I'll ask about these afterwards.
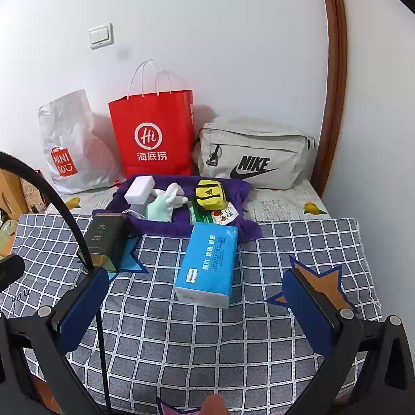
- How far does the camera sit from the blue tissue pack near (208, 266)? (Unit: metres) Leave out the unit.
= 0.326
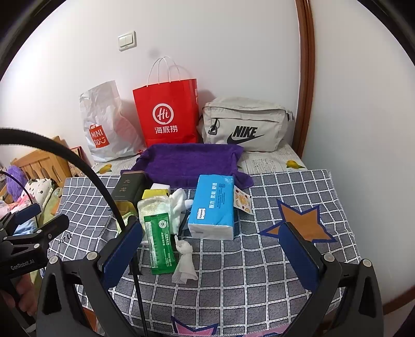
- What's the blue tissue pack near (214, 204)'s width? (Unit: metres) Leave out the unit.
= 0.086
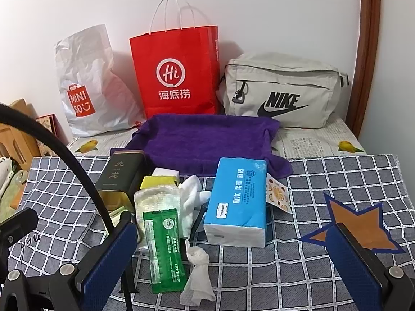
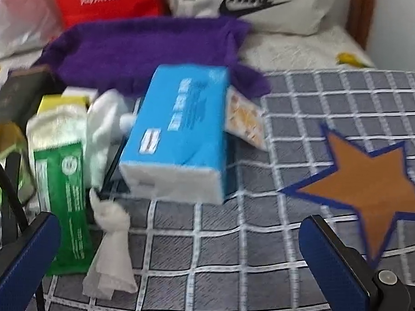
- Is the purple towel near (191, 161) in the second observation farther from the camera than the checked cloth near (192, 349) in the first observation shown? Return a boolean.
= True
